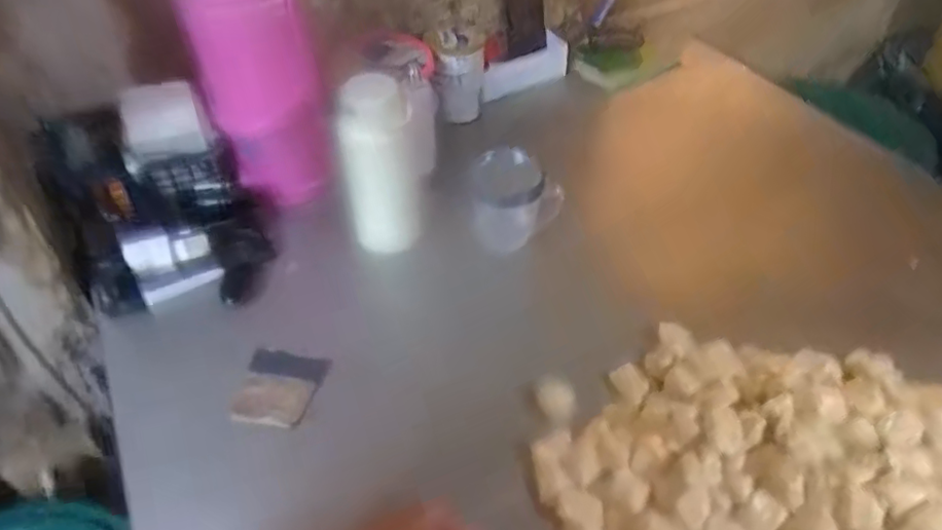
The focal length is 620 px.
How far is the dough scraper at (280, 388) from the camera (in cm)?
68.5
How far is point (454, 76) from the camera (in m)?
0.993
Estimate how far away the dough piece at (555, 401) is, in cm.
64.2
